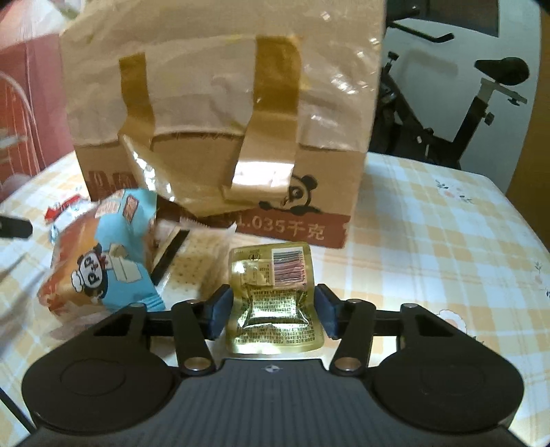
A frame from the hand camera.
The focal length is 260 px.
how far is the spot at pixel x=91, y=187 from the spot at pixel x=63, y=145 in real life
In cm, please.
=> Estimated: 39.4 centimetres.
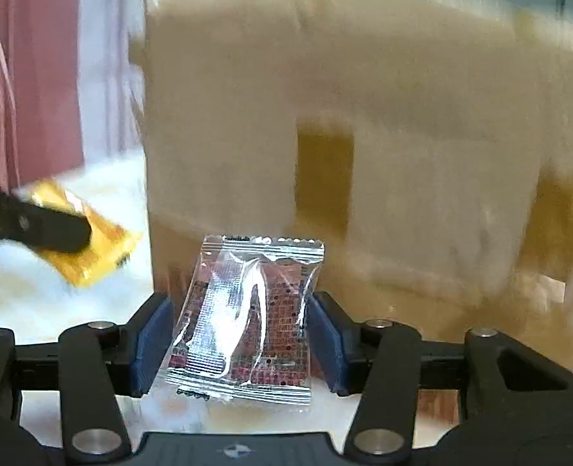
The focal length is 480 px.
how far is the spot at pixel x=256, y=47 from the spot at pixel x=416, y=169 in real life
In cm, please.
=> Estimated: 9.2 centimetres.
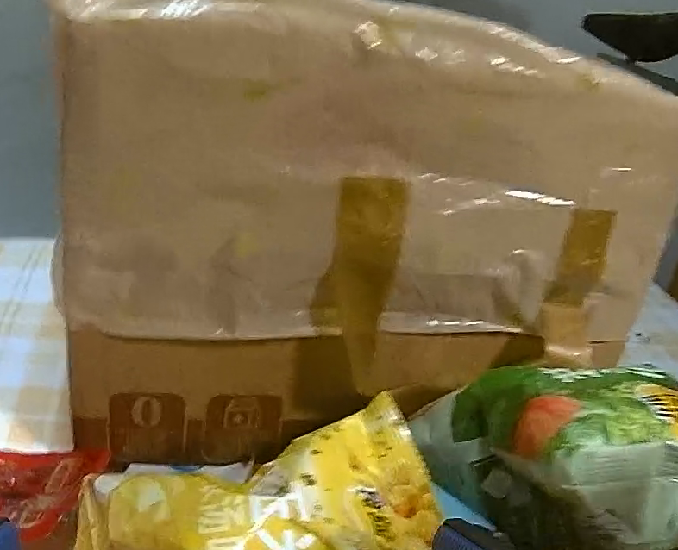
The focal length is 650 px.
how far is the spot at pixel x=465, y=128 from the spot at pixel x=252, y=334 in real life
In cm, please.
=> Estimated: 12.4 centimetres.
